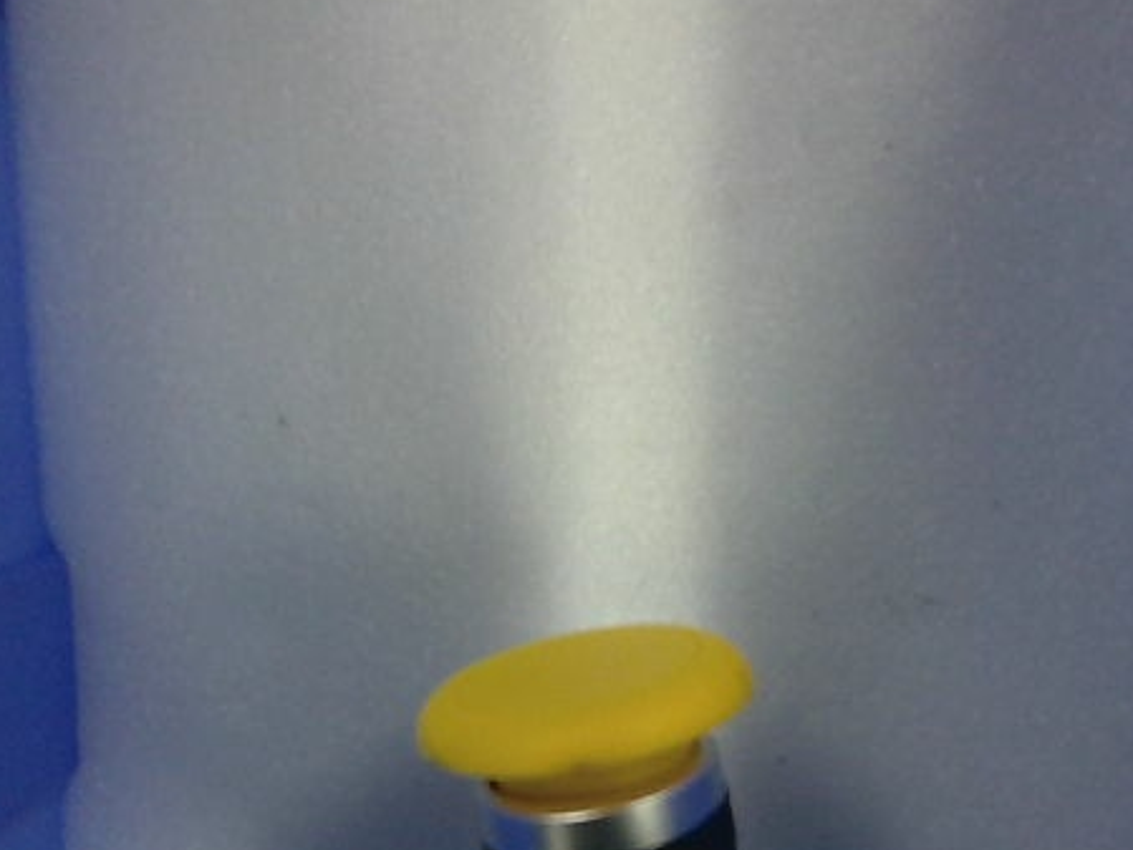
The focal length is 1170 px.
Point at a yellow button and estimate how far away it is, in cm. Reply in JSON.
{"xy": [581, 717], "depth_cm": 14.0}
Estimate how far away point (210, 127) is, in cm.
16.1
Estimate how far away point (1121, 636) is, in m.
0.174
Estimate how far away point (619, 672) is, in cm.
14.9
